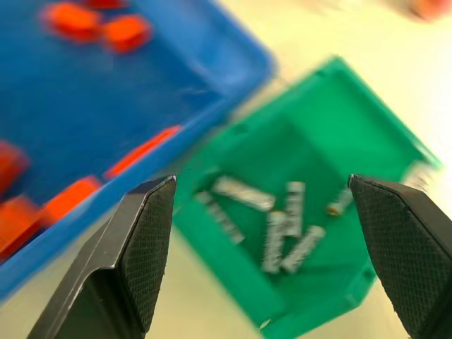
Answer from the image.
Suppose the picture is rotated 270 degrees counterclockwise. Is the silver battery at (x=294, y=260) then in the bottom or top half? bottom
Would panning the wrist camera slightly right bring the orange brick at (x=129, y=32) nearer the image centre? no
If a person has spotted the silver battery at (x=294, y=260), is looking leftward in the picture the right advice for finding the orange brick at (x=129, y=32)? yes
